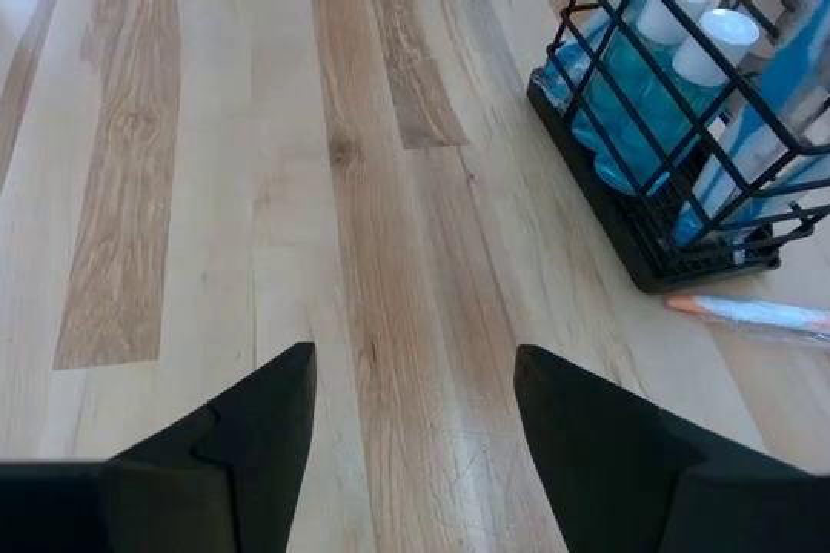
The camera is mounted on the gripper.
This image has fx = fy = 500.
- If the image were flipped only top to bottom, which side of the blue bottle seen at x=641, y=106 would the orange-tipped packet seen at x=767, y=320 be on, right or left?
= right
- If a box is put right beside the orange-tipped packet seen at x=767, y=320 on its right-hand side in the picture, is it horizontally closer to the blue bottle seen at x=641, y=106 than the orange-tipped packet seen at x=767, y=320 is?
= no
- With y measured upward from the image's bottom edge, which of the caddy seen at x=654, y=238 or the blue bottle seen at x=641, y=106 comes first when sorting by y ascending?
= the caddy
- To drop the caddy seen at x=654, y=238 out of the shot soonest, which way should the camera pan, left or right?
= left
